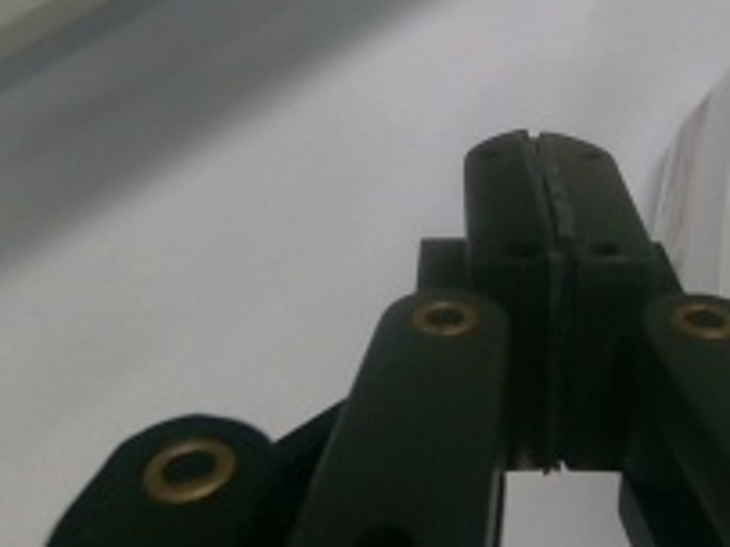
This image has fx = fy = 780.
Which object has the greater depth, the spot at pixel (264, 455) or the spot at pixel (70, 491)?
the spot at pixel (70, 491)

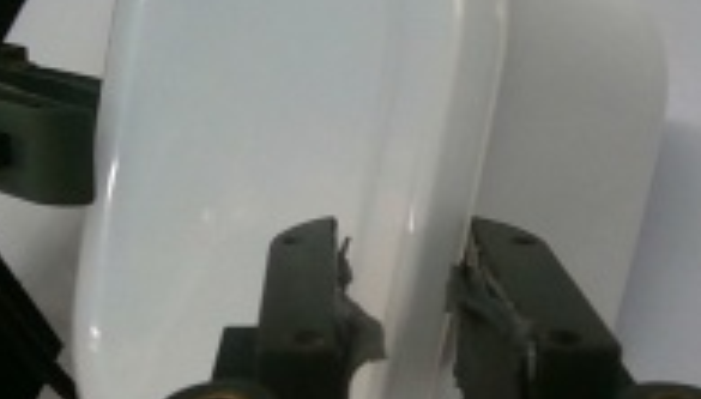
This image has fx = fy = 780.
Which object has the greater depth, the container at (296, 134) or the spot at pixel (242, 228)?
the spot at pixel (242, 228)

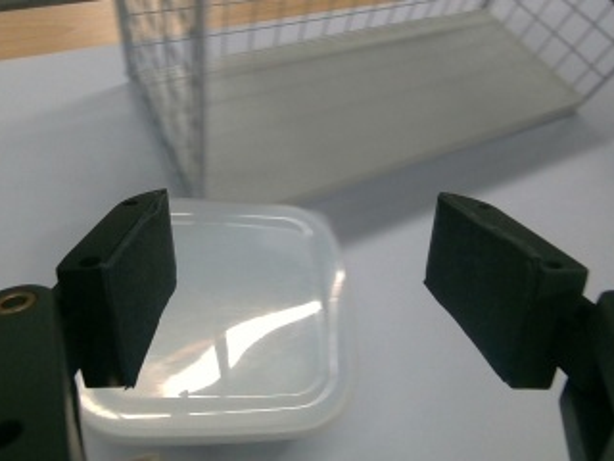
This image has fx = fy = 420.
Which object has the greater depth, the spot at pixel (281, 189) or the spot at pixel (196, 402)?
the spot at pixel (281, 189)

